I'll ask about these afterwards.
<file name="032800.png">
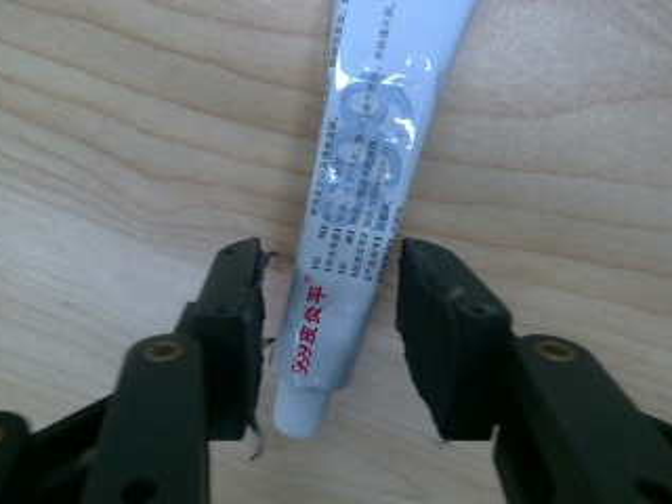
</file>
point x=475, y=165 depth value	11.1 centimeters
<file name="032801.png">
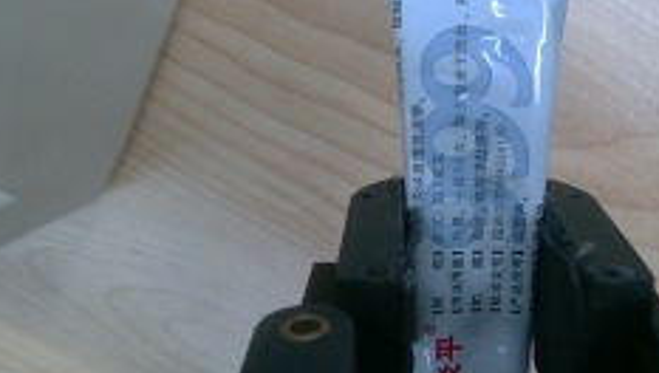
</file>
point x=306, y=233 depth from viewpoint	19.9 centimeters
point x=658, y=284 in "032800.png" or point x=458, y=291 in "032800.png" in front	point x=458, y=291 in "032800.png"
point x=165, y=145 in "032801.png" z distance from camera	20.1 centimeters
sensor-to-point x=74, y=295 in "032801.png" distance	21.6 centimeters
